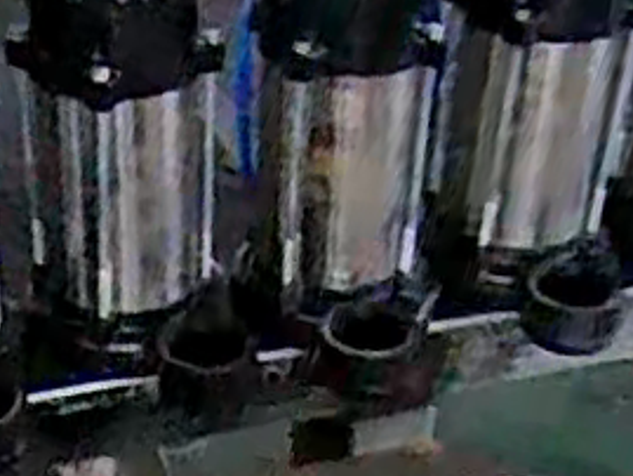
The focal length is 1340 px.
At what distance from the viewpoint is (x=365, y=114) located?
747 mm

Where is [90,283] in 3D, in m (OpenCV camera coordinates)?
(-0.131, 0.026, 0.769)

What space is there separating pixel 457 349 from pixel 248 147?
207 millimetres

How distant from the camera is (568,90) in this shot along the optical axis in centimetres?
82.7

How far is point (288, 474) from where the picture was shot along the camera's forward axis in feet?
2.442

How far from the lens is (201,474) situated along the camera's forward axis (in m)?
0.763

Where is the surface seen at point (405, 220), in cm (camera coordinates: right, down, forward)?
(5.0, -1.0, 80.3)

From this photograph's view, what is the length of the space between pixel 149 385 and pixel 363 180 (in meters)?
0.169

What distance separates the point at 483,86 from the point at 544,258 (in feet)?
0.374

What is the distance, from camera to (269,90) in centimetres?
75.7

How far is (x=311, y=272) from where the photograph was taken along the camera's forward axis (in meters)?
0.801

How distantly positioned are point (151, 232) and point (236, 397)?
12.2 cm

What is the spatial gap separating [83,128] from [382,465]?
244 millimetres

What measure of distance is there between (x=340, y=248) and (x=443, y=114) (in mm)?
163

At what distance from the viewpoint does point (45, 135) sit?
72.7cm

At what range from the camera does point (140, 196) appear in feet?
2.437

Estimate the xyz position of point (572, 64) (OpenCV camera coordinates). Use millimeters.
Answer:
(145, -98, 816)

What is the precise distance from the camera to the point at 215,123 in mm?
747
